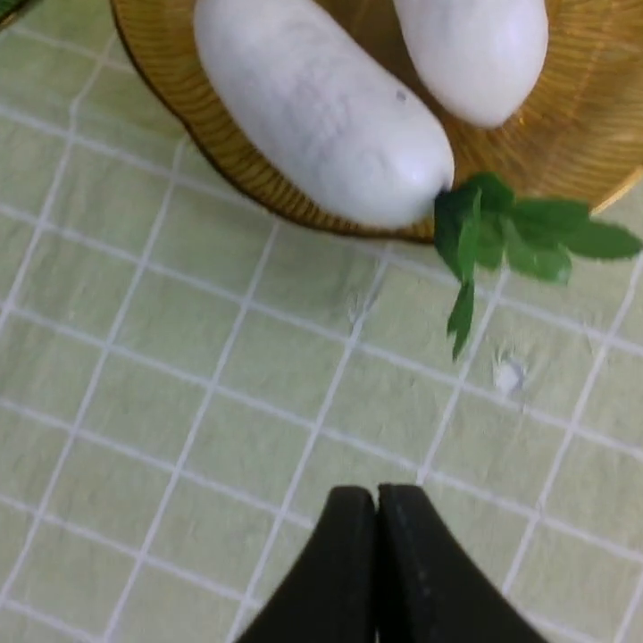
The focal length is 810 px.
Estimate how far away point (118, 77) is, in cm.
35.5
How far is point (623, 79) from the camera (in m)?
0.33
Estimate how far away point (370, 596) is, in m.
0.09
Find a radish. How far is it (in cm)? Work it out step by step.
Location: (475, 38)
Edges: (413, 64), (543, 64)
Size in the image = 543 - 413 = 130 px
Physical size ≈ 4.7 cm
Depth = focal length · physical size / size in the image = 810 · 4.7 / 130 = 29.3 cm
